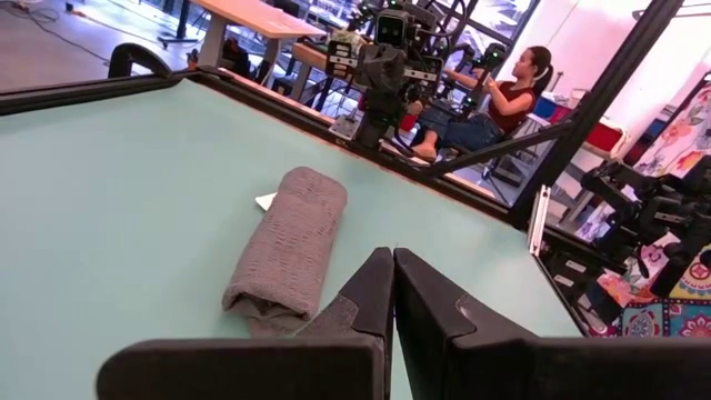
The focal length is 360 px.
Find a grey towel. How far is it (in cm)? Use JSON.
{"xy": [272, 293], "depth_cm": 27.8}
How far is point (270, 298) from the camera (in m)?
0.28
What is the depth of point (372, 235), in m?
0.48
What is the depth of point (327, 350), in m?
0.04
